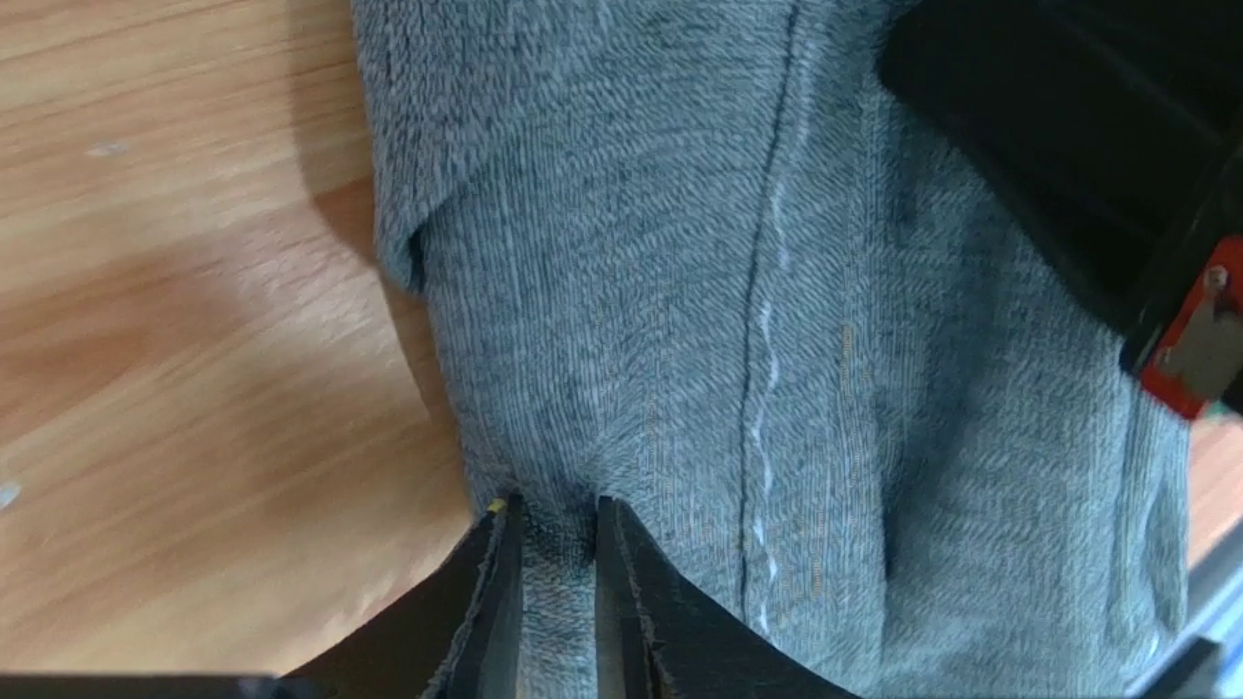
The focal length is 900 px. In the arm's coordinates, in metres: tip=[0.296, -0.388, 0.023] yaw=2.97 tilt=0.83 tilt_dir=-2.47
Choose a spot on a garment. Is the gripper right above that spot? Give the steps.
Garment: pixel (767, 343)
Going straight down, the gripper lands at: (558, 525)
Error right in the picture ≈ 0.046 m
Error up in the picture ≈ 0.026 m
Picture right, in the arm's axes = (cos(yaw), sin(yaw)) = (cos(2.97), sin(2.97)) = (-0.985, 0.171)
Picture up, in the arm's axes = (-sin(yaw), cos(yaw)) = (-0.171, -0.985)
Move = error right × picture right + error up × picture up = 0.046 × (-0.985, 0.171) + 0.026 × (-0.171, -0.985) = (-0.050, -0.018) m
Target = tip + move = (0.296, -0.388) + (-0.050, -0.018) = (0.246, -0.406) m
Distance to move = √((-0.050)² + (-0.018)²) = 0.053 m
Lined up (within 0.02 m)? 0.053 ≥ 0.02, so no
